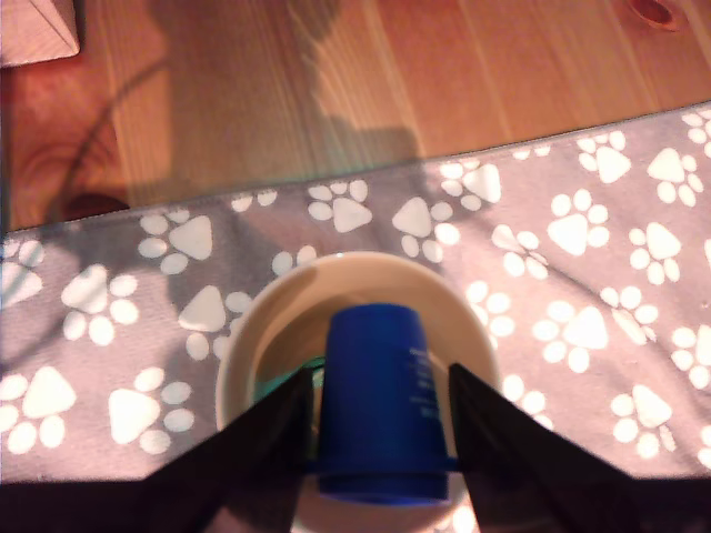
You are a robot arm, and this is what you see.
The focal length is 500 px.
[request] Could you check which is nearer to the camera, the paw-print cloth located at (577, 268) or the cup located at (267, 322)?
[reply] cup
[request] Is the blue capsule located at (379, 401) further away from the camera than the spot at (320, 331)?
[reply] no
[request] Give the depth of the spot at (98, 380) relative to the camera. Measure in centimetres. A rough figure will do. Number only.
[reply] 20
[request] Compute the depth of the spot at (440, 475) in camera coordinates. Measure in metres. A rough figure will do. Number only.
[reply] 0.11
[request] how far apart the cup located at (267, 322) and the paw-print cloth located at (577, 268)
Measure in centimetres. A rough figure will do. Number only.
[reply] 16
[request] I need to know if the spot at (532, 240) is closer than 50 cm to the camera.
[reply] yes
